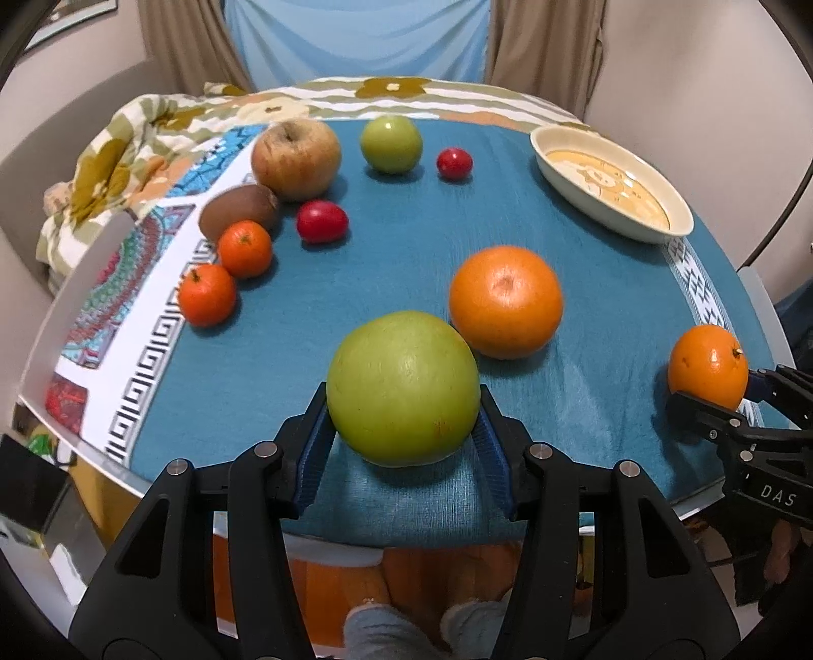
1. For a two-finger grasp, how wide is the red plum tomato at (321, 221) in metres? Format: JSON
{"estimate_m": 0.036}
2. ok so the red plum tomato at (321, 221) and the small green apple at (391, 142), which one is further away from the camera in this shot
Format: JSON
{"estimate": "small green apple"}
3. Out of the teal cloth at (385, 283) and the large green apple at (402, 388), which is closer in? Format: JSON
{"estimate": "large green apple"}
